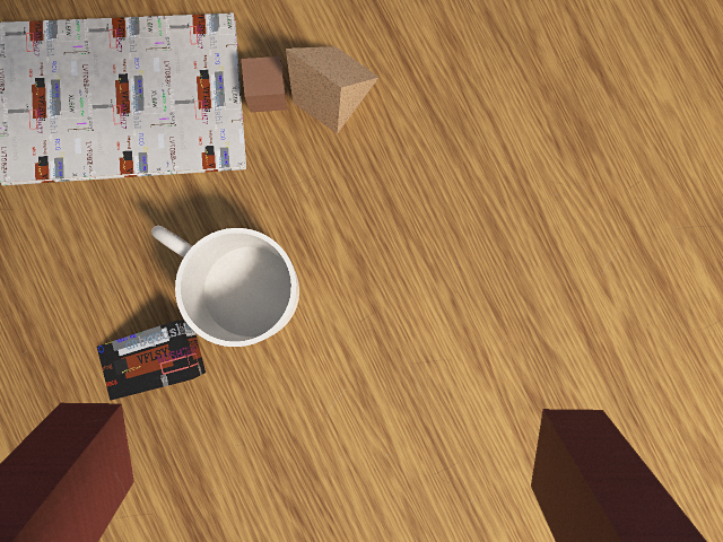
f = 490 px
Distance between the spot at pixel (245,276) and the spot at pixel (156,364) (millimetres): 101 mm
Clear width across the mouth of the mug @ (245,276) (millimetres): 80 mm
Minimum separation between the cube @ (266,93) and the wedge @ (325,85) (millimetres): 6 mm
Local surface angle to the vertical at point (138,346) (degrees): 61°
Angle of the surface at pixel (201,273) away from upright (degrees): 2°
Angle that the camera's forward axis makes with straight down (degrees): 7°
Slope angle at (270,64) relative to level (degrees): 0°
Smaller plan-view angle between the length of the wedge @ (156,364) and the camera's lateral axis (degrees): 16°
